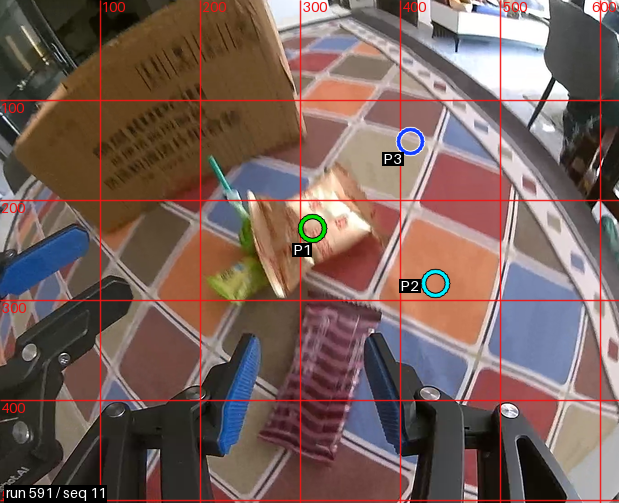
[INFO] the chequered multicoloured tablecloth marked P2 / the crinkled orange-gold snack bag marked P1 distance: 8.3 cm
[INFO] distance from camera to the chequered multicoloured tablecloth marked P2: 16.1 cm
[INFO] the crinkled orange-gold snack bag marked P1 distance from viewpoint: 15.3 cm
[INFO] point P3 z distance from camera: 21.7 cm
